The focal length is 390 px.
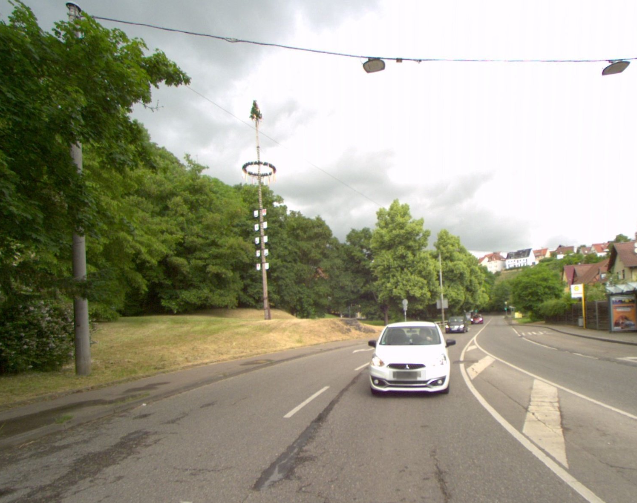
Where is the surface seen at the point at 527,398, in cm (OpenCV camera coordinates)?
(421, 288, 693)

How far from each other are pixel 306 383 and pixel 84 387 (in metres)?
5.41

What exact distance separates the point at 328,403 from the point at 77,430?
13.7ft

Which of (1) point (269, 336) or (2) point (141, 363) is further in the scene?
(1) point (269, 336)

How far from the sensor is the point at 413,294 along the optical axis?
41985 mm

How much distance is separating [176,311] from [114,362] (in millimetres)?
26148

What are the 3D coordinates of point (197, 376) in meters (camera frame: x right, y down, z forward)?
(-3.55, 3.75, 11.71)

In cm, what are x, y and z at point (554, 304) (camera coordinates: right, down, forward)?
(2469, 521, 3715)

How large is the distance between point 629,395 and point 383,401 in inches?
195

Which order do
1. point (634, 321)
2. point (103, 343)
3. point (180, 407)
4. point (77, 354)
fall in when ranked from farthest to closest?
point (634, 321)
point (103, 343)
point (77, 354)
point (180, 407)

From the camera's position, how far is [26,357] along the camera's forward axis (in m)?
10.9

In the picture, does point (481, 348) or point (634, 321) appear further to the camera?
point (634, 321)

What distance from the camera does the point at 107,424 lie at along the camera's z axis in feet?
22.4

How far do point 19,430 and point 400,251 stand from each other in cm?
4025

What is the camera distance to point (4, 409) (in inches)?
312

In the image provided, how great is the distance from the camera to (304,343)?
22588 millimetres

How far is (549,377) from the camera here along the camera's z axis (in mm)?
9039

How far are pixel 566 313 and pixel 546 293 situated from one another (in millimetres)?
10476

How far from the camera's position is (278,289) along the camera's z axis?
4862 cm

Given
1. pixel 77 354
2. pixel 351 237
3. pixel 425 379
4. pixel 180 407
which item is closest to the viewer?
pixel 425 379

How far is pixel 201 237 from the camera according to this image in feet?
134

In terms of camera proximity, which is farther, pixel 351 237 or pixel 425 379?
pixel 351 237

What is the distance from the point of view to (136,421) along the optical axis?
6997mm
